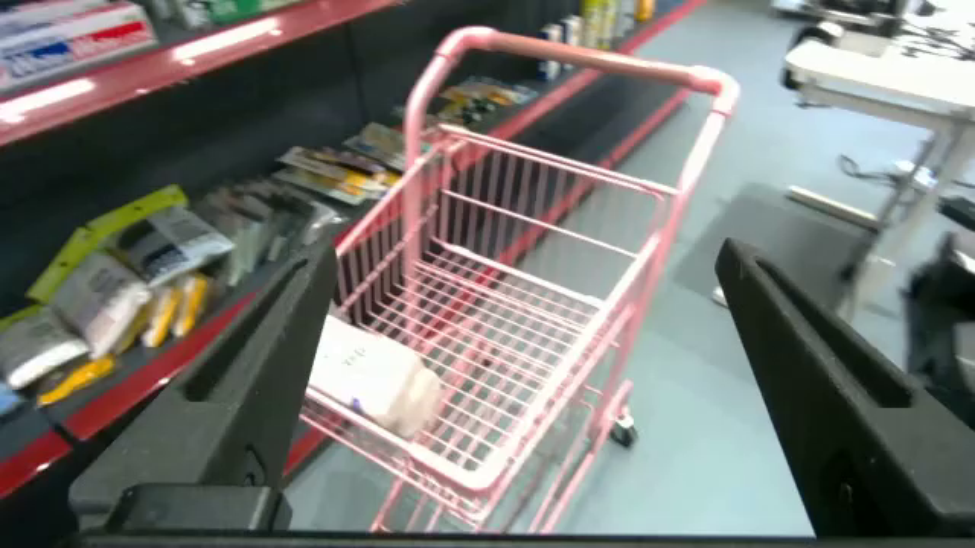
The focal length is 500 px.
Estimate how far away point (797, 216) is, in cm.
168.7
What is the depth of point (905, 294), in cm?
144.7
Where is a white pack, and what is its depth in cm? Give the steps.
Location: (375, 381)
Edges: (358, 413), (394, 341)
Span in the image = √((394 − 358)² + (413 − 341)²) = 80 px
True span ≈ 7.9 cm
Depth = focal length × true span / span in the image = 500 × 7.9 / 80 = 49.4 cm
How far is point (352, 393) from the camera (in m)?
0.492
